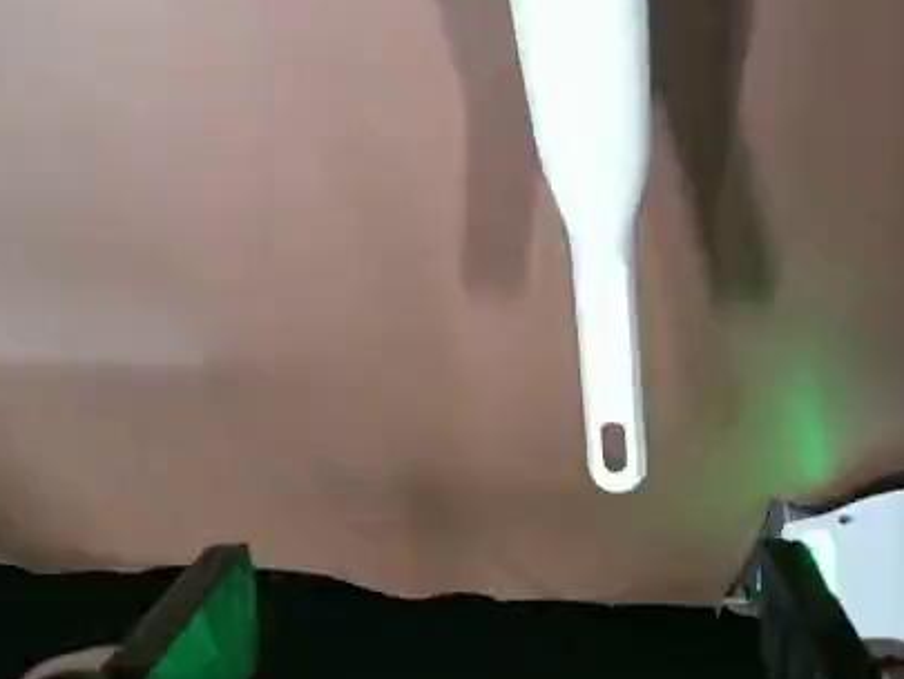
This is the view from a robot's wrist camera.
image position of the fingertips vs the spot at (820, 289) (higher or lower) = lower
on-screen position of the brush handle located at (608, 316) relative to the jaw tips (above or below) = above
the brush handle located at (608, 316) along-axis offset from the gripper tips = 0.167 m
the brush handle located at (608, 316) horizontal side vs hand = right
